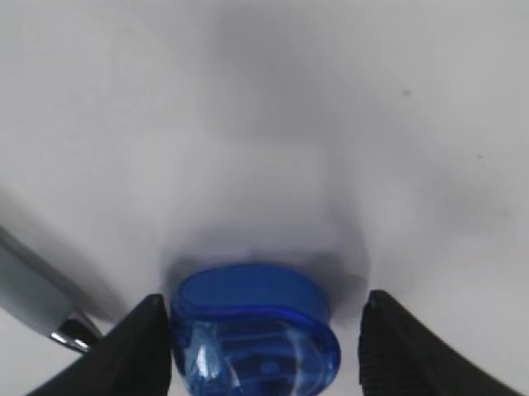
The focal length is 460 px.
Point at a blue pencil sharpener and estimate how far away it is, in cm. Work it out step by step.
Pixel: (257, 352)
Edge pixels: (174, 351), (327, 326)
Span in pixels = √((327 - 174)² + (351 - 326)²) = 155 px
Real span ≈ 3.5 cm
Depth = focal length × real span / span in pixels = 460 × 3.5 / 155 = 10.4 cm
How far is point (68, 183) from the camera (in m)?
0.11
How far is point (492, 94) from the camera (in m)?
0.10
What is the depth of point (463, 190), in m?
0.11
